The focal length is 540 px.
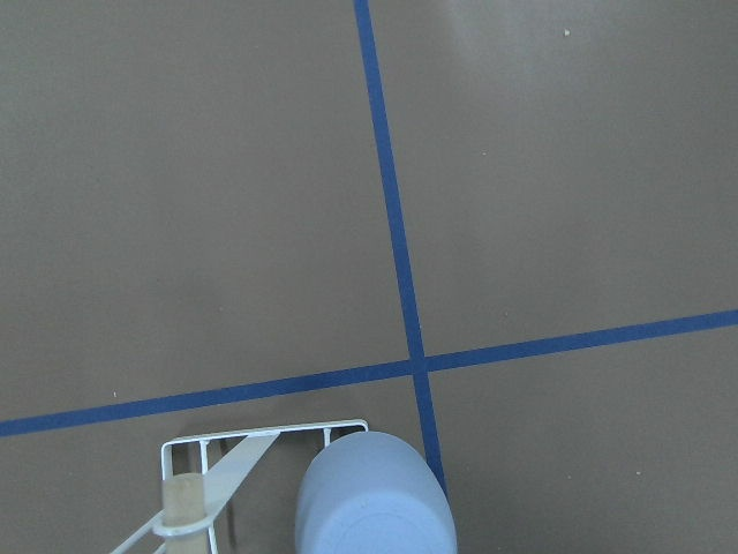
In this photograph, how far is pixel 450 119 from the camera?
0.371 m

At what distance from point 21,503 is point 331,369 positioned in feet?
0.726

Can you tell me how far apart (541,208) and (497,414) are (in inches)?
5.60

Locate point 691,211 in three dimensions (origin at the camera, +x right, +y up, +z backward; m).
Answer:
(0.220, 0.046, -0.364)

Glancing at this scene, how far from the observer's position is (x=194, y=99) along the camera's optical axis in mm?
374

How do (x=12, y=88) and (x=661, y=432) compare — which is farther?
(x=12, y=88)

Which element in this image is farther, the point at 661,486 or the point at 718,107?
the point at 718,107

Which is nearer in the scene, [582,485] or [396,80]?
[582,485]

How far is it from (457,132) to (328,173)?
9.4 cm

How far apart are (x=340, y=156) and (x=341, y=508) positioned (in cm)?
23.7

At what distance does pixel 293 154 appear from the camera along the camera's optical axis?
0.370m

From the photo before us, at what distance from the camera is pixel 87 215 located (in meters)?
0.368

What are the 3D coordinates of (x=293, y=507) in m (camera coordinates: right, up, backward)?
(-0.049, -0.148, -0.347)

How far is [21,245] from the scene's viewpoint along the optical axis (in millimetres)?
366

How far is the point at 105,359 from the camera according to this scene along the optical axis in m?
0.358

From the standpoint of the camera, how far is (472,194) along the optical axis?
0.367 m

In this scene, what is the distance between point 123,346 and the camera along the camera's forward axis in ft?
1.177

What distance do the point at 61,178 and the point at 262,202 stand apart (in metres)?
0.141

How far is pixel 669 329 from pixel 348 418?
0.727 feet

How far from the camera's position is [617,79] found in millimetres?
373

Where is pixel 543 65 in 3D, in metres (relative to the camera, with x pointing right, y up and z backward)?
(0.122, 0.150, -0.374)
